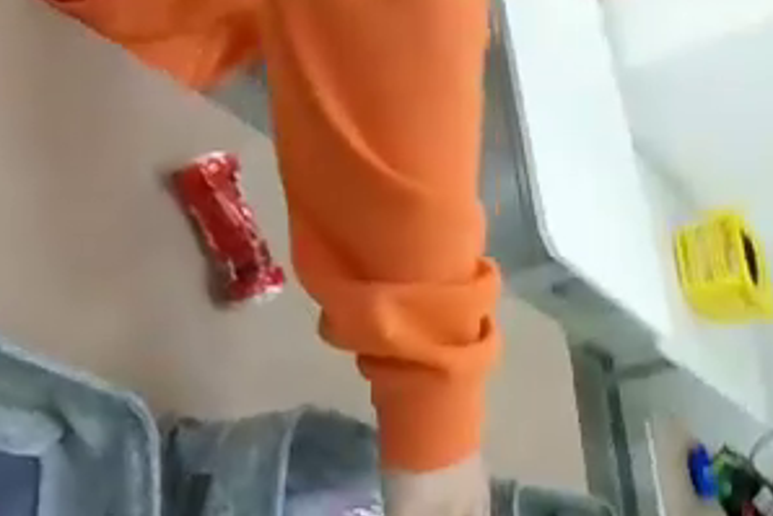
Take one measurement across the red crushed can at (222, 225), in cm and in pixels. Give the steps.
Physical span ≈ 11.9 cm
Endpoints: (196, 160), (253, 299)
Span in pixels = √((253 − 196)² + (299 − 160)²) = 150 px
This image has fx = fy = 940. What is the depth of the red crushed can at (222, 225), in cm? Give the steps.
Distance from the camera = focal length × physical span / span in pixels = 940 × 11.9 / 150 = 74.6 cm
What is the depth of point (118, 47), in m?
0.717
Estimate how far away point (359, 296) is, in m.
0.521
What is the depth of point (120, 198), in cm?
68.4
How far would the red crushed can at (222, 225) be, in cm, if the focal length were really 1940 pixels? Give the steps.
Distance from the camera = focal length × physical span / span in pixels = 1940 × 11.9 / 150 = 153.9 cm
